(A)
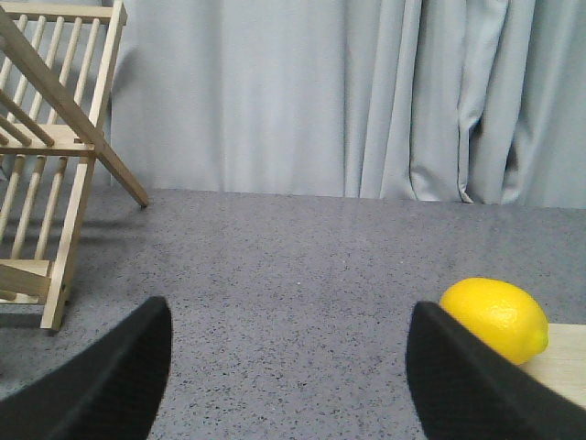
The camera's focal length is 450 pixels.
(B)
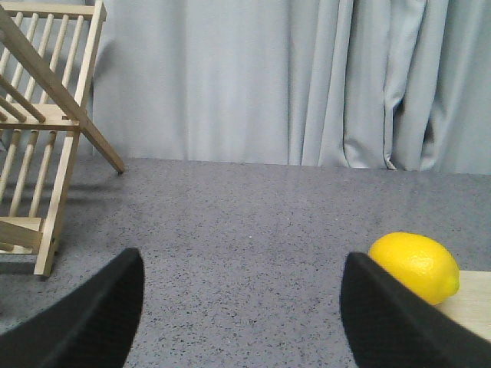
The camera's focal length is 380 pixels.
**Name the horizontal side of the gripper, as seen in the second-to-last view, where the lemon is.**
right

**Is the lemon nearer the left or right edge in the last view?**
right

